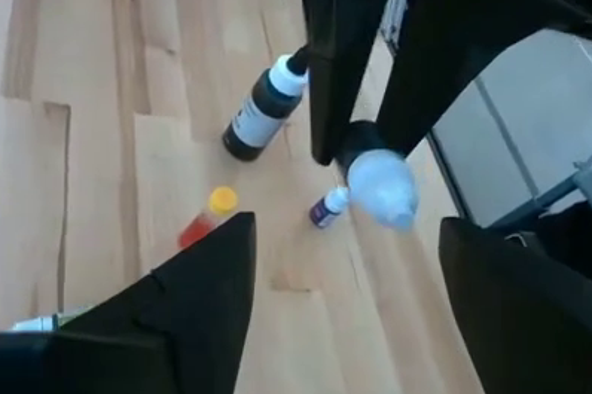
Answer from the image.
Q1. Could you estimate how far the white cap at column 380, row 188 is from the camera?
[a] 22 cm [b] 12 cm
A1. b

